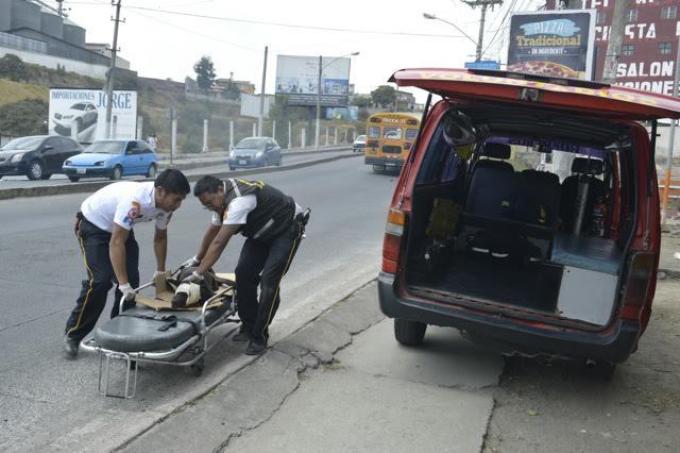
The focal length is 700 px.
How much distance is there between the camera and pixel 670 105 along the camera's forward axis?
414cm

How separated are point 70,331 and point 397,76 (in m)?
2.98

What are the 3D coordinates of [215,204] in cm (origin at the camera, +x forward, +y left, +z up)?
(501, 89, 16)

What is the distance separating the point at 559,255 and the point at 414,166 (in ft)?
3.96

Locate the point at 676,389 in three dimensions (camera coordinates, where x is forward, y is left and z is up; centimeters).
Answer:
(513, -245, -119)

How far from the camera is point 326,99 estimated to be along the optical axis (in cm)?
7719

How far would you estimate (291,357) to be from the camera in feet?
17.1

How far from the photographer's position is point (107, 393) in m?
4.45

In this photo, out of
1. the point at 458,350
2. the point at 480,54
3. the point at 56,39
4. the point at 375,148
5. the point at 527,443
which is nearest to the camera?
the point at 527,443

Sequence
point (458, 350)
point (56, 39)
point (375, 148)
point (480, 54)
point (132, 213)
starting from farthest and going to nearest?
1. point (56, 39)
2. point (480, 54)
3. point (375, 148)
4. point (458, 350)
5. point (132, 213)

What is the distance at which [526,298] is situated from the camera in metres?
5.59

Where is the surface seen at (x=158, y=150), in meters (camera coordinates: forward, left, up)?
(45.19, 11.63, 4.88)

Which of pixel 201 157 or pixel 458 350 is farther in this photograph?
pixel 201 157

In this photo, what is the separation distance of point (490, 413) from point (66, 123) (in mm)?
37584

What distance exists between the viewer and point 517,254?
6781 millimetres

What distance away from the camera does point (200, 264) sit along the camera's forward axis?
5188 mm

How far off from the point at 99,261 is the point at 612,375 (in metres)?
3.88

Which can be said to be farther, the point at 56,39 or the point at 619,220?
the point at 56,39

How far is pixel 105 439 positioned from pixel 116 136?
36.1 m

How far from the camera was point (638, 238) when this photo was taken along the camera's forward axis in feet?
14.8

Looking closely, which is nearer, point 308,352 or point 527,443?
point 527,443

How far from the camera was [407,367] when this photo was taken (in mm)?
5348

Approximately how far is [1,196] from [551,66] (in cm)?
1683
